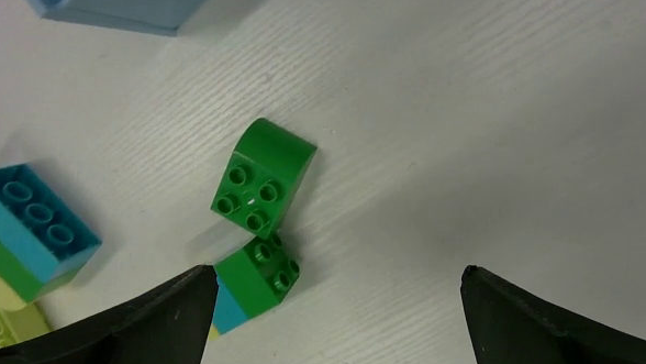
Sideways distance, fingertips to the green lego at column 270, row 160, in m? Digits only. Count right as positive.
-0.030

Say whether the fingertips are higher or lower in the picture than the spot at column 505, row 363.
higher

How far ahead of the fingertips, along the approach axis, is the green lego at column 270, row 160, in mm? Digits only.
63

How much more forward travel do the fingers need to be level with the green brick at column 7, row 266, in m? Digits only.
0.045

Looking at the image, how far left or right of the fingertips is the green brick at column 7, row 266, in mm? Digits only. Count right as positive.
-175

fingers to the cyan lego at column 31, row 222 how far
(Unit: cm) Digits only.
17.7

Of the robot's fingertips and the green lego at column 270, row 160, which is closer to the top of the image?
the green lego at column 270, row 160

